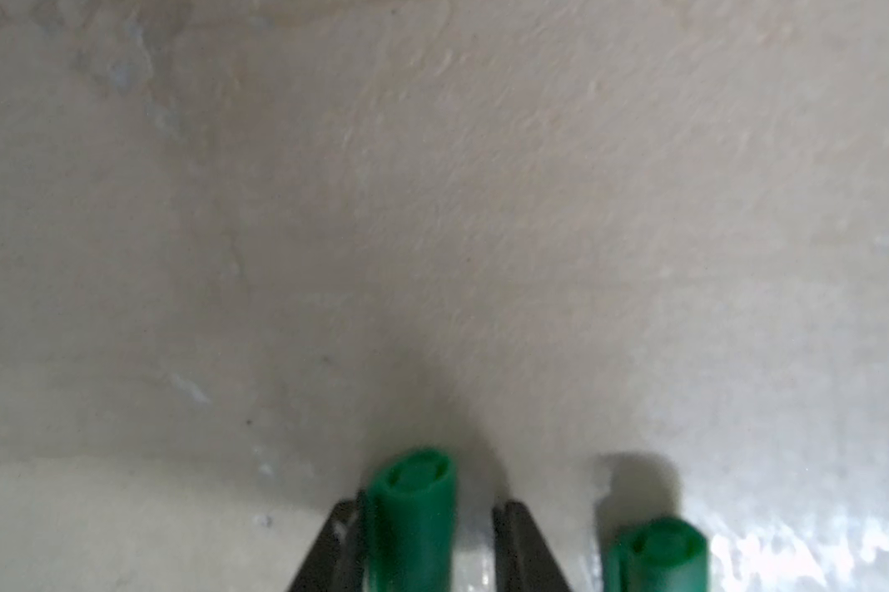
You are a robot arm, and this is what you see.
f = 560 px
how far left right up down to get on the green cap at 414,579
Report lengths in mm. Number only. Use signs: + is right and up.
-4, -3
